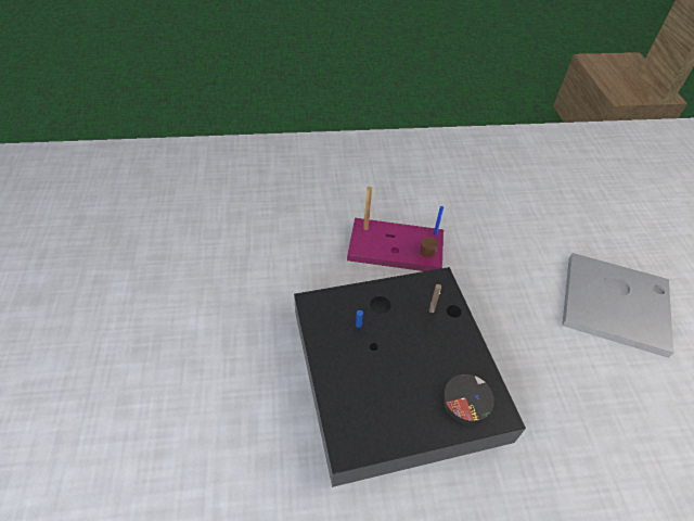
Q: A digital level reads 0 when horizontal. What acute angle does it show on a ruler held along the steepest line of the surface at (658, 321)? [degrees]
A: 0 deg
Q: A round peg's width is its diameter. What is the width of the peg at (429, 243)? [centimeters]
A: 1.7 centimetres
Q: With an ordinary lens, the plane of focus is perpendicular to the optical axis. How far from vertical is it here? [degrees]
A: 50 deg
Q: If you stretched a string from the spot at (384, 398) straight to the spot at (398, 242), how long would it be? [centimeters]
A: 19.5 centimetres
